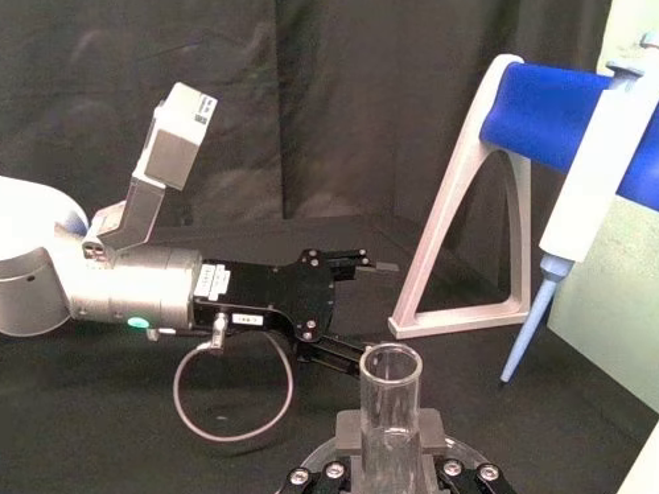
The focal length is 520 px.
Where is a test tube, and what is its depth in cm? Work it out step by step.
Pixel: (390, 365)
Edges: (362, 437), (419, 437)
Size in the image = 419 − 362 = 57 px
Real size ≈ 1.5 cm
Depth = focal length × real size ÷ size in the image = 520 × 1.5 ÷ 57 = 13.7 cm
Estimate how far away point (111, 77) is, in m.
0.661
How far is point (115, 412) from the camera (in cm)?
40.8
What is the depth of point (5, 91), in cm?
63.5
